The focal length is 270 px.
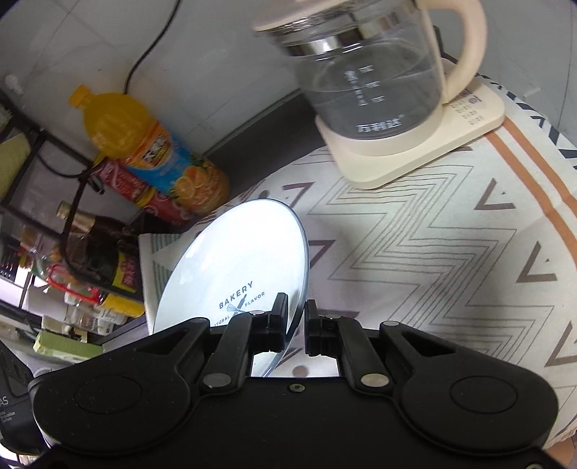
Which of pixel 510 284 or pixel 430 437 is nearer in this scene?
pixel 430 437

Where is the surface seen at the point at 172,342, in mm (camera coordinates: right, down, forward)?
(-40, 33, 76)

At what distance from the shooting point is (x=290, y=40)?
0.168 meters

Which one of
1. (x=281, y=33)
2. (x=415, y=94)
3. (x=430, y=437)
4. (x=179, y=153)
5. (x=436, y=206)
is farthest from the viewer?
(x=179, y=153)

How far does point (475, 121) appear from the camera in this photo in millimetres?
215

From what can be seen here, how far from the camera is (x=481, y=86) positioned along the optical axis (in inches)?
8.79

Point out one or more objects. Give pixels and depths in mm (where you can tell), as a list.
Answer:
- zigzag cloth (414, 252): 227 mm
- glass kettle (371, 72)

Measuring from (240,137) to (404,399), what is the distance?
401 millimetres

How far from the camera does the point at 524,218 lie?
17.9 cm

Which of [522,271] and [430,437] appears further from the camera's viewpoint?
[522,271]

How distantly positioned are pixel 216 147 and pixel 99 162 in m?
0.186

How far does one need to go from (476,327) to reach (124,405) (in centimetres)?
22.8

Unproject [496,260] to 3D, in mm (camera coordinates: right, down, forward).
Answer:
(171, 19, 183)

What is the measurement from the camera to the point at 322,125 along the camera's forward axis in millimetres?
324

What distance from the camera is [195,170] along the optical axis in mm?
340

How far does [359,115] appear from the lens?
0.212 metres

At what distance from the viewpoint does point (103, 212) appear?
38.0 centimetres

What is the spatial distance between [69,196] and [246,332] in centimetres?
47.3
